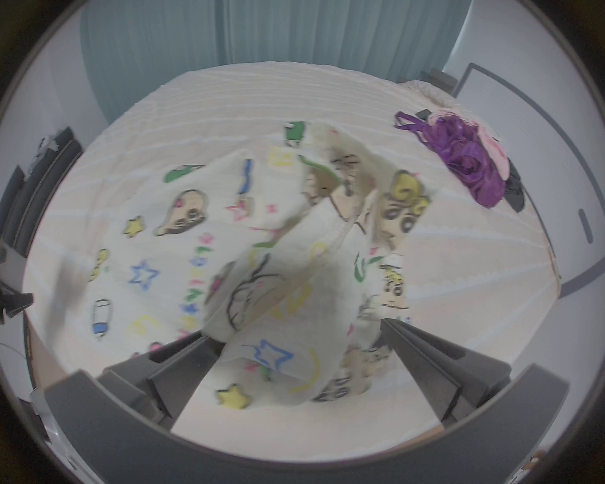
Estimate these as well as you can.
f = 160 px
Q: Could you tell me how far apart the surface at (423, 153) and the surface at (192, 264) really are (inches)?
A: It comes to 16.5 inches.
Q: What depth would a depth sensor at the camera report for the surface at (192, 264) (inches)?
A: It's 4.0 inches away.
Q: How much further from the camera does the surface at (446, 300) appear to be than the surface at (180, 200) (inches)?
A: Depth difference is 0.9 inches.
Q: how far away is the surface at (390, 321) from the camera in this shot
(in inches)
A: The depth is 3.2 inches.
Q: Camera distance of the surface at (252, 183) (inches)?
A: Roughly 4.9 inches from the viewpoint.
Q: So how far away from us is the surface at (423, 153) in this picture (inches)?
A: The surface at (423, 153) sits about 10.4 inches away.
